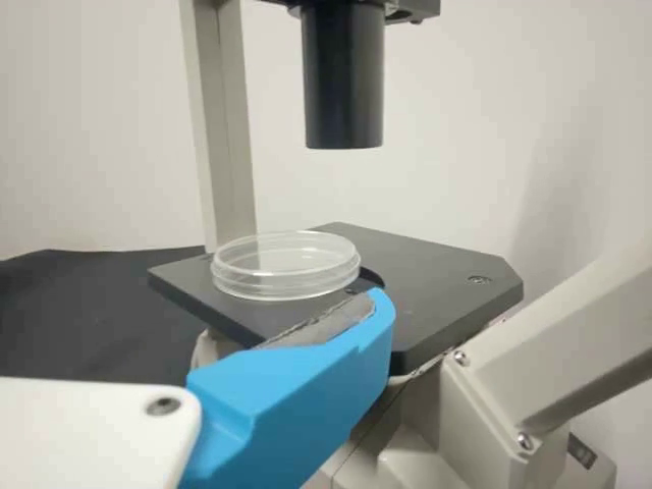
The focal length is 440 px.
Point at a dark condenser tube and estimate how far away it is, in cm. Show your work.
Location: (342, 31)
Edge pixels: (304, 74), (382, 74)
Size in the image = 382 − 304 = 78 px
Physical size ≈ 4.3 cm
Depth = focal length × physical size ÷ size in the image = 440 × 4.3 ÷ 78 = 24.3 cm
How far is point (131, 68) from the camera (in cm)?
92.7
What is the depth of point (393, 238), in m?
0.354
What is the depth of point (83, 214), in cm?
100.3
